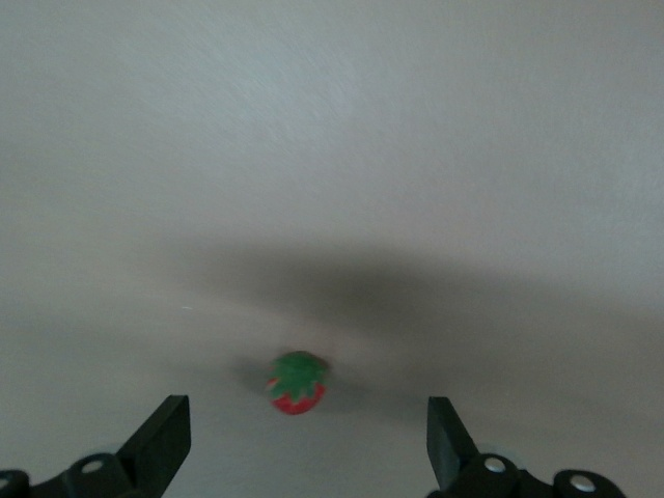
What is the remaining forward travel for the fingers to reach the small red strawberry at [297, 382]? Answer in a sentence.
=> The axial distance from the jaws to the small red strawberry at [297, 382] is 0.037 meters.
